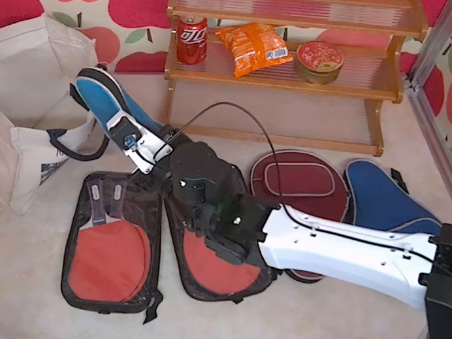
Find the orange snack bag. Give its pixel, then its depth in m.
(252, 48), 1.007 m
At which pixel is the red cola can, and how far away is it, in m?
(191, 30), 0.963 m
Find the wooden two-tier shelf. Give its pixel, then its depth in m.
(266, 39), 1.014 m
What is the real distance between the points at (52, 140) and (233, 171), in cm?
39.6
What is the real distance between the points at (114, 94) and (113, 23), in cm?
50.5
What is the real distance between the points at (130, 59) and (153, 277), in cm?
60.3
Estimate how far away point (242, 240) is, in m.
0.570
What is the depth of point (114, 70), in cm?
127.1
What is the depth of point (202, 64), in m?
1.050
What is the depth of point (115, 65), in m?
1.259
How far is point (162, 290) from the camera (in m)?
0.881
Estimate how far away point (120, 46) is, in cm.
120.7
